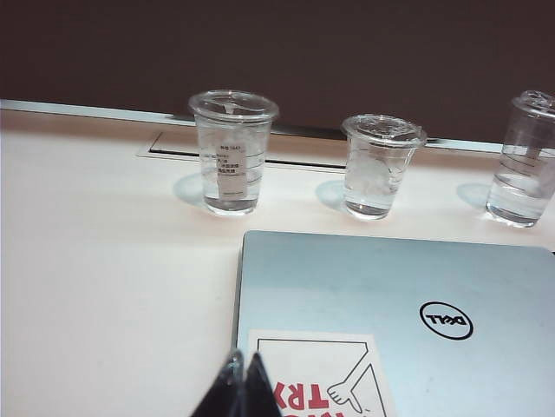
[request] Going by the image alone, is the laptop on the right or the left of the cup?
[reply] right
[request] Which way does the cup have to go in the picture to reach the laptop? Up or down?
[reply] down
